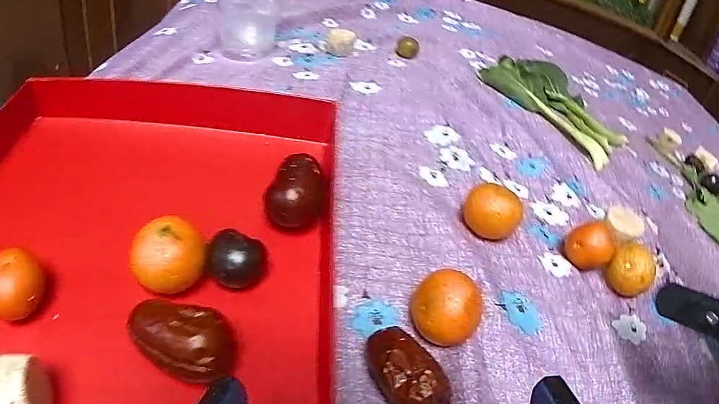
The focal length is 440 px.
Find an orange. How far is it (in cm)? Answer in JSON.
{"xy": [447, 306], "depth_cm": 19.0}
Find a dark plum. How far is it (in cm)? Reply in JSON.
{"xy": [236, 258], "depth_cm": 19.0}
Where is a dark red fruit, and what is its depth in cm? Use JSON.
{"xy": [297, 193], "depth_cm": 21.5}
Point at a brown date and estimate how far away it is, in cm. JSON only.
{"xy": [182, 340], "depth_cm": 15.0}
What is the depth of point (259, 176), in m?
0.26
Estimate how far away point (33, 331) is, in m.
0.15
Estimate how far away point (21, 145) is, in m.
0.22
